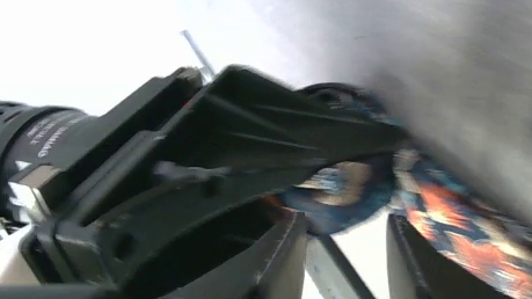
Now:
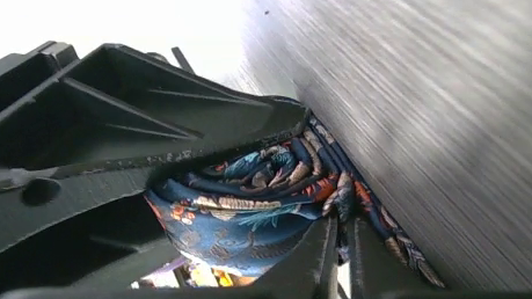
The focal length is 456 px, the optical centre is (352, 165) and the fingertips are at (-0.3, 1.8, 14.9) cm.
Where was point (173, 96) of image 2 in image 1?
[283, 112]
